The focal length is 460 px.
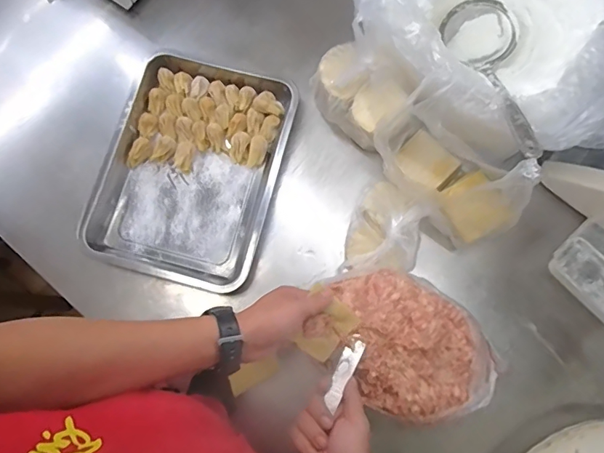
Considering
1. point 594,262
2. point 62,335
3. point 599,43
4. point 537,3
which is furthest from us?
point 594,262

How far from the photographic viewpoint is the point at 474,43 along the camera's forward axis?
2.187 ft

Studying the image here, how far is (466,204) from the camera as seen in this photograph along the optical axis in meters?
0.593

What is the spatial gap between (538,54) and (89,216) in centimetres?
66.1

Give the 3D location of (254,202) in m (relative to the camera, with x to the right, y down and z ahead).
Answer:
(-0.073, -0.037, 0.710)

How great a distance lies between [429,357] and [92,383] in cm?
38.8

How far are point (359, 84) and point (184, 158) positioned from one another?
0.934 ft

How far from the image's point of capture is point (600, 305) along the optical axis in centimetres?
66.5

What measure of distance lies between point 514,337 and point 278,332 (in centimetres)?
37.3

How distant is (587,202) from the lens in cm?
64.1

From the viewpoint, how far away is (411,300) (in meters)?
0.588

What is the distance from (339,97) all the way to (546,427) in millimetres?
535

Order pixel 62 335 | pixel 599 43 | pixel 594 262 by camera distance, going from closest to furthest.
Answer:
pixel 62 335 < pixel 599 43 < pixel 594 262

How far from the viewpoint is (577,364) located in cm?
66.3

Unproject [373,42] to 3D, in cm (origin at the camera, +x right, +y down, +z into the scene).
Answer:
(9.1, -23.5, 59.3)

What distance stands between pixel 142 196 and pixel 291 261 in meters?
0.249

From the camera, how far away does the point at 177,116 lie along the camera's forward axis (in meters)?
0.717

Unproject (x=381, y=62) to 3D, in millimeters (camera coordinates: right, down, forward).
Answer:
(102, -214, 605)

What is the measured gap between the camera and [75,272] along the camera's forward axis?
2.142 feet

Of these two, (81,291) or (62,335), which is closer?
(62,335)

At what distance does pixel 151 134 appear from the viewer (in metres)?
0.714

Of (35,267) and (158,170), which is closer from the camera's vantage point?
(35,267)

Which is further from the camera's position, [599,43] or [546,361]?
[546,361]
